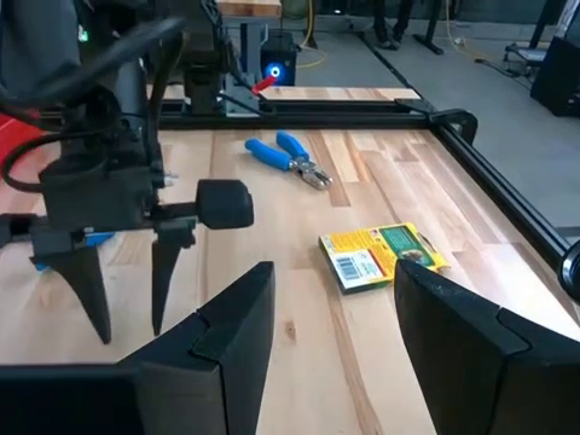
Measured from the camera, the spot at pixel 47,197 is 10.1 inches away.
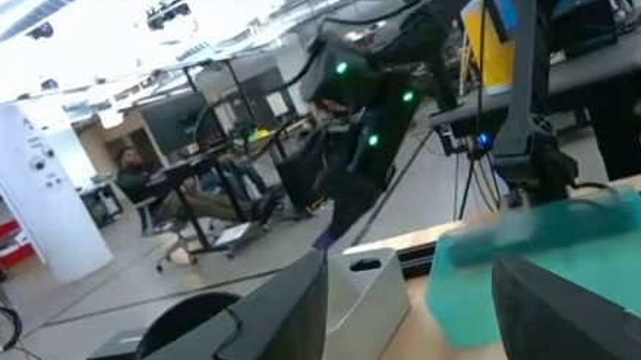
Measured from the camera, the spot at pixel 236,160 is 154.4 inches away.
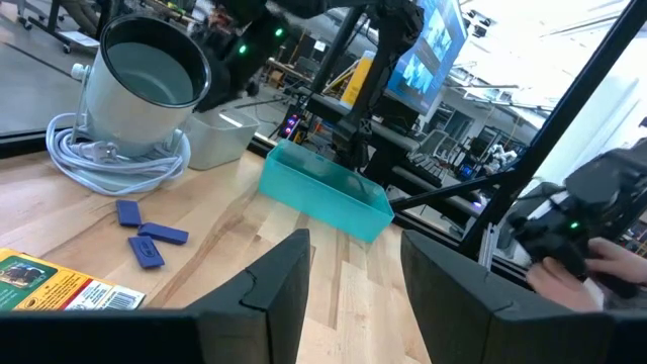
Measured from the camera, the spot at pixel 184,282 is 11.4 inches away.
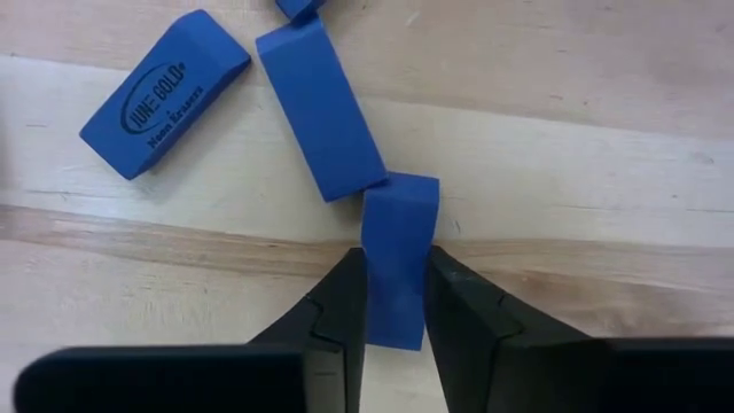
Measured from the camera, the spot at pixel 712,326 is 4.5 inches away.
